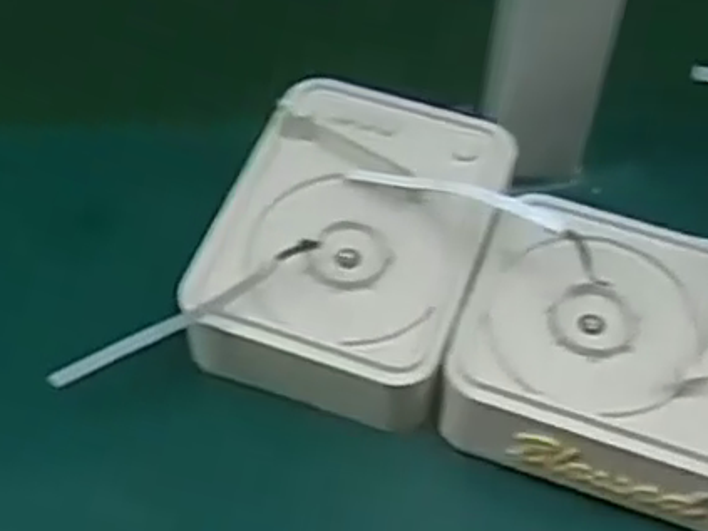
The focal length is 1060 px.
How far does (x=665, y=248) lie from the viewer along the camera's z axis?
15.26 inches

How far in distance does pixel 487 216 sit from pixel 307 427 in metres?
0.11

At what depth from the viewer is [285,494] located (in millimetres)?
413

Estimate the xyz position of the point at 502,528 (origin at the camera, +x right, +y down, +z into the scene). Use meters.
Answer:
(0.054, 0.096, 0.387)

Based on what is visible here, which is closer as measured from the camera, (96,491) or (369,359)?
(369,359)

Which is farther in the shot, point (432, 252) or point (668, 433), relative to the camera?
point (432, 252)

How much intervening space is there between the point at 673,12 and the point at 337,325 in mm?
407

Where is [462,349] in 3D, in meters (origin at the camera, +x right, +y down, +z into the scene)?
(0.038, 0.029, 0.371)

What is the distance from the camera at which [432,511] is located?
0.40m

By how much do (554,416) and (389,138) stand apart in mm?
133

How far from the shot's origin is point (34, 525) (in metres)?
0.40

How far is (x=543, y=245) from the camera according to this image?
392 millimetres

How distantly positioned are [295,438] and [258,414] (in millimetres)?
18

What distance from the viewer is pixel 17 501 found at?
40.3cm

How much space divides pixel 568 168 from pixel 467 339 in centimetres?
12.2

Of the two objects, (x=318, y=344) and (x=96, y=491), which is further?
(x=96, y=491)

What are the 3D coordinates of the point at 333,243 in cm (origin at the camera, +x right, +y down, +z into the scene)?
(-0.7, -0.8, 39.2)

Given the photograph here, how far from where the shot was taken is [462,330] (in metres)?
0.38

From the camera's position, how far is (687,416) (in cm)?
35.5

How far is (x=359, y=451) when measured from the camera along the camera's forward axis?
0.41 metres

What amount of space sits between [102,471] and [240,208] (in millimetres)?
117
